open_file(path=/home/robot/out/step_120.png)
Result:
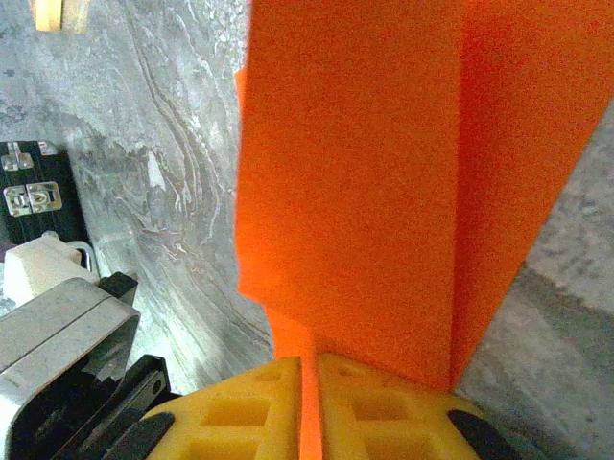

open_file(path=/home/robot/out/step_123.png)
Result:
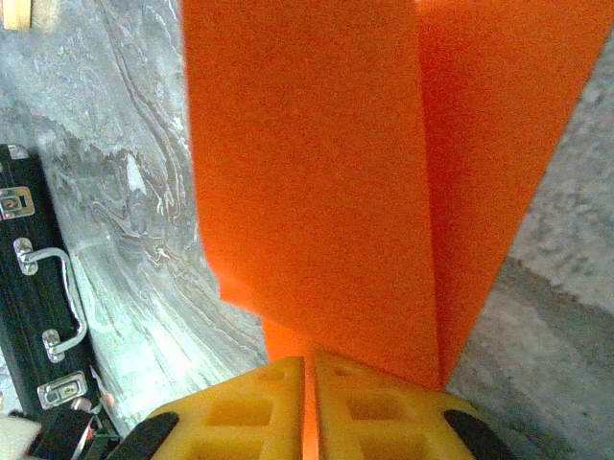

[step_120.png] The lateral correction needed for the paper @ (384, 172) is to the right.
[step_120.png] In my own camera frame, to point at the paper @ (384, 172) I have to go up.
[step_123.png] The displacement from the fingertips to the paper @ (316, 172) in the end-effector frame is 0.001 m right, 0.049 m up and 0.007 m forward.
